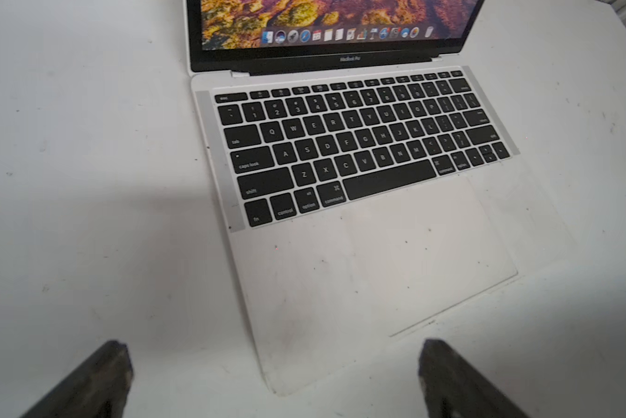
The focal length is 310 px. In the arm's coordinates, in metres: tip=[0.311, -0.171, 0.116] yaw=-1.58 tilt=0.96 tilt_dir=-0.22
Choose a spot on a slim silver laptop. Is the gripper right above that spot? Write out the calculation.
Slim silver laptop: pixel (391, 251)
Going straight down, the gripper lands at: (226, 348)
Offset right in the picture ≈ 0.119 m
Offset up in the picture ≈ 0.061 m
Picture right, in the arm's axes = (cos(yaw), sin(yaw)) = (cos(-1.58), sin(-1.58)) = (-0.009, -1.000)
Picture up, in the arm's axes = (-sin(yaw), cos(yaw)) = (1.000, -0.009)
Move = offset right × picture right + offset up × picture up = 0.119 × (-0.009, -1.000) + 0.061 × (1.000, -0.009) = (0.060, -0.120) m
New position = tip + move = (0.311, -0.171) + (0.060, -0.120) = (0.371, -0.291) m
Distance to move = √(0.060² + (-0.120)²) = 0.134 m
Lined up (within 0.02 m)? 0.134 ≥ 0.02, so no
